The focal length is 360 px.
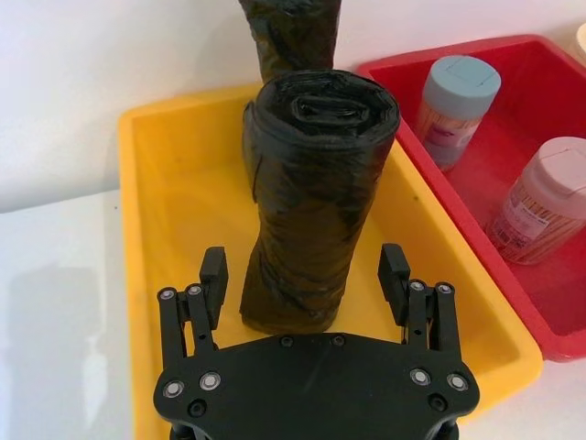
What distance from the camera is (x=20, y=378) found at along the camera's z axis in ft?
0.75

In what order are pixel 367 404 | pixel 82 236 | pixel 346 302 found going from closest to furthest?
pixel 367 404 < pixel 346 302 < pixel 82 236

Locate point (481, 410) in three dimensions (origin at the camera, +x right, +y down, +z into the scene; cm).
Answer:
(8.1, 8.1, 15.3)

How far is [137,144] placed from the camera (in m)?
0.26

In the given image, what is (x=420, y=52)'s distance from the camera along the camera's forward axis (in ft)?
0.99

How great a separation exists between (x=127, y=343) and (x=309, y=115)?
8.14 inches

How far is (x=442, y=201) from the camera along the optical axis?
21.6cm

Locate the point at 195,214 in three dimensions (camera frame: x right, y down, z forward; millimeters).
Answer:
(-79, -6, 294)

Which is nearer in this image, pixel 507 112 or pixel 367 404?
pixel 367 404

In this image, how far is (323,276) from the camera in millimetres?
175

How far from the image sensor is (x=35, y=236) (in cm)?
28.8

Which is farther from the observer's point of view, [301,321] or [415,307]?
[301,321]

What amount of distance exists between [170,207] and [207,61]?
117mm

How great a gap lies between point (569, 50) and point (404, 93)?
16.2 cm

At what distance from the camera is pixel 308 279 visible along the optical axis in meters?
0.18

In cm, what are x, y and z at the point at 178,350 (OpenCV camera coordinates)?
(-4.0, 4.6, 12.6)

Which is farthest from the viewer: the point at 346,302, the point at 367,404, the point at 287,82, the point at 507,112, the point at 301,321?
the point at 507,112

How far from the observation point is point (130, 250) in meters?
0.20

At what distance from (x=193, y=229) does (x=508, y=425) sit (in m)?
0.25

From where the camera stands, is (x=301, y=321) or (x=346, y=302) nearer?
(x=301, y=321)

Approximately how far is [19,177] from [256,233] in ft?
0.66

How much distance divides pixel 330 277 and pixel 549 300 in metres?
0.18

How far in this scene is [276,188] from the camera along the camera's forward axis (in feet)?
0.42
